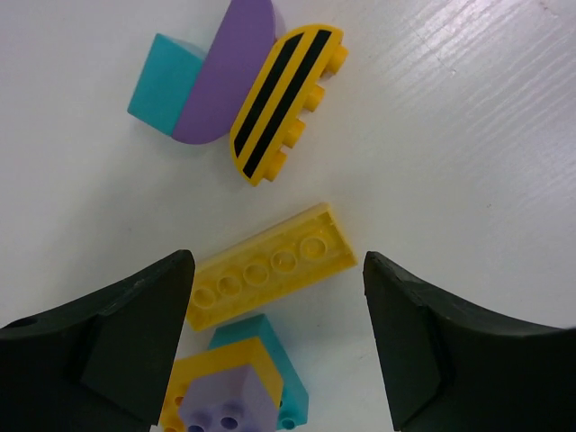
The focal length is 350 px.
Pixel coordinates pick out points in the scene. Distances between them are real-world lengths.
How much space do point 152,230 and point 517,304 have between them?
7.54 inches

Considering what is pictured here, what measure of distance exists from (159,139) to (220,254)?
6.3 centimetres

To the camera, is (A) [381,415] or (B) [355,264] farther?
(A) [381,415]

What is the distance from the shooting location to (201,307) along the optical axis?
180mm

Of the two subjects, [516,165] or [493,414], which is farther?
[516,165]

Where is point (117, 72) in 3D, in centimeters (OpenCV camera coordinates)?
(-7.9, -6.7, 15.8)

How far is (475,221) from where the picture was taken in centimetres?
16.4

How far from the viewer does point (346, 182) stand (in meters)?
0.164

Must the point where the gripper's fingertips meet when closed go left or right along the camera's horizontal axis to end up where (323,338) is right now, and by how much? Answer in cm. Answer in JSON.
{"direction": "right", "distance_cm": 2.4}

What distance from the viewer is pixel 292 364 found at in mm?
205

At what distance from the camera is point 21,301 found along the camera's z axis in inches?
8.32

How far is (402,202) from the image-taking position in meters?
0.165

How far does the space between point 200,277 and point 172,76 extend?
97mm

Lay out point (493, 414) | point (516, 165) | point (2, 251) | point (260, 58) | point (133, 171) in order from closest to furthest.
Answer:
point (493, 414), point (260, 58), point (516, 165), point (133, 171), point (2, 251)

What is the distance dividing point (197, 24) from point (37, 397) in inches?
5.63

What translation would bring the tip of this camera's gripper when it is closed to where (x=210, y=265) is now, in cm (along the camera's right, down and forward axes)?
(-3.5, 0.6, 2.8)

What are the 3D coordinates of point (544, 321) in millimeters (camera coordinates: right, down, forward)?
(130, 52, 178)

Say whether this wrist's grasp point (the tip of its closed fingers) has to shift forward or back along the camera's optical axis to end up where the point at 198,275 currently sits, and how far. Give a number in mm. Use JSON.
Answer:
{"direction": "forward", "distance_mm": 30}

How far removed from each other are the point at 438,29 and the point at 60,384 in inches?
6.51

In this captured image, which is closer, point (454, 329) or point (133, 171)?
point (454, 329)

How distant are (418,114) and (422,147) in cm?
1.4

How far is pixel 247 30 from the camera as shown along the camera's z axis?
117 mm

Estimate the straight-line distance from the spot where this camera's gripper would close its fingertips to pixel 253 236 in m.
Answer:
0.033

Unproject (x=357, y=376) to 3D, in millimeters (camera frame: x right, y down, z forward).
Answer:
(39, 91, 203)

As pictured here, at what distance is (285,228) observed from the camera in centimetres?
16.7

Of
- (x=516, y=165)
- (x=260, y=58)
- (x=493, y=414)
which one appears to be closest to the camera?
(x=493, y=414)

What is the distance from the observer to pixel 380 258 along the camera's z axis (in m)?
0.132
